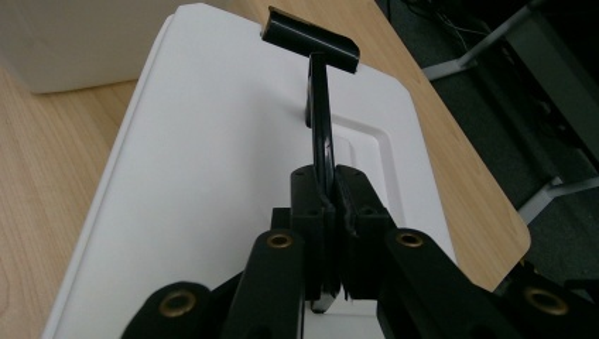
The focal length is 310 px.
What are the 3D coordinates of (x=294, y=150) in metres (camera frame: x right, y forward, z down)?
(-0.003, 0.203, -0.012)

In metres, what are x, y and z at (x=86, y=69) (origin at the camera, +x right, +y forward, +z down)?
(-0.163, 0.234, -0.076)

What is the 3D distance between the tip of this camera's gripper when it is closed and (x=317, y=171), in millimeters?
8

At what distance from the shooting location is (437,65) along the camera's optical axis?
4.830ft

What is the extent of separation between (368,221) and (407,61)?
40.1 cm

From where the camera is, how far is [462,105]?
1483 millimetres

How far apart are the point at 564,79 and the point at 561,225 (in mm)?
691

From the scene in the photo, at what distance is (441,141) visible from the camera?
1.266 feet

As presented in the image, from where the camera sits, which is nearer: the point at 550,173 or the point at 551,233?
the point at 551,233

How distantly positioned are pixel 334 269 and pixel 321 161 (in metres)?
0.038

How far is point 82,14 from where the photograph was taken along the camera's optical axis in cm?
19.0

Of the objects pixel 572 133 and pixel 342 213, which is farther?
pixel 572 133

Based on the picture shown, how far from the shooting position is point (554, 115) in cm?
161.4

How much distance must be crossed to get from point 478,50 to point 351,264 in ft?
5.552

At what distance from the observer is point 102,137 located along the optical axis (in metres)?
0.247

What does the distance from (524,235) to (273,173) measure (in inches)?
14.41

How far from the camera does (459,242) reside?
0.340 metres

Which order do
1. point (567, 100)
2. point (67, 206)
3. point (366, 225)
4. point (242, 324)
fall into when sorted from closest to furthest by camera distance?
point (242, 324) → point (366, 225) → point (67, 206) → point (567, 100)

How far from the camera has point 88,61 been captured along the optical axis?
0.227 metres

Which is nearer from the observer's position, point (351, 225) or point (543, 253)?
point (351, 225)

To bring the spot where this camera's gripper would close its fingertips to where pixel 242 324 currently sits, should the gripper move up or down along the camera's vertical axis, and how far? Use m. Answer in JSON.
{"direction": "down", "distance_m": 0.018}

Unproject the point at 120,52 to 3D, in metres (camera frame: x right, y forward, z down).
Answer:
(-0.137, 0.234, -0.089)

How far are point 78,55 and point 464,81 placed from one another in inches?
67.27

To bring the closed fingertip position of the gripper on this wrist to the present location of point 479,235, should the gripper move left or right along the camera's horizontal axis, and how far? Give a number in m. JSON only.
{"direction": "right", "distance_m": 0.201}

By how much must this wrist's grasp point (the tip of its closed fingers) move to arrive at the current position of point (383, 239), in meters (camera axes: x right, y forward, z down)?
(0.011, -0.040, 0.010)

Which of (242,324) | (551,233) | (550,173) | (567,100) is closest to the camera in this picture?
(242,324)

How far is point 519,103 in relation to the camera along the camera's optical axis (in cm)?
167.1
